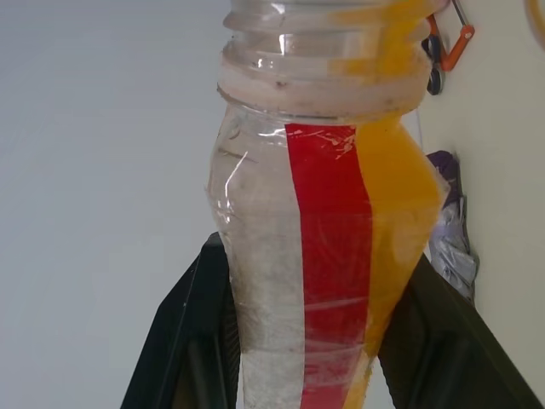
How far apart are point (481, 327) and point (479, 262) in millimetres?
396

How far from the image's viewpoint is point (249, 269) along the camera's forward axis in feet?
0.214

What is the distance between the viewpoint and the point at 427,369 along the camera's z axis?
6.2 centimetres

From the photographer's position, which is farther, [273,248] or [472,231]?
[472,231]

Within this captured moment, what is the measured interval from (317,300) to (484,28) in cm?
43.8

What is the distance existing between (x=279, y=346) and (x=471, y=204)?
1.370 ft

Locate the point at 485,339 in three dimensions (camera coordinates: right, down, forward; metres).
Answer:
(0.039, 0.024, 0.061)

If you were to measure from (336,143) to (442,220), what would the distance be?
41.5 centimetres

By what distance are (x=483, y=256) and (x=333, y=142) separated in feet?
1.347

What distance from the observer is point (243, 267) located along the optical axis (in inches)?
2.59

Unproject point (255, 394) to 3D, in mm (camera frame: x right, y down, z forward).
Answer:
(-5, 50, 89)

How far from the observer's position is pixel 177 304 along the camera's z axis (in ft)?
0.211

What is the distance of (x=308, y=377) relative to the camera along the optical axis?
0.081m

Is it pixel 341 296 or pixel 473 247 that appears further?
pixel 473 247

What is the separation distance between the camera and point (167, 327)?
0.061m

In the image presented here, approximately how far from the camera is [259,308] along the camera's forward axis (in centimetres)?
6.9

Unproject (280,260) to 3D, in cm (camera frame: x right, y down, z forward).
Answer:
(0.1, 1.0, 6.2)

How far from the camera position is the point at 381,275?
0.203 ft

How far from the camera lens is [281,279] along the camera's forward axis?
6.4 cm

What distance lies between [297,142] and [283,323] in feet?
0.121
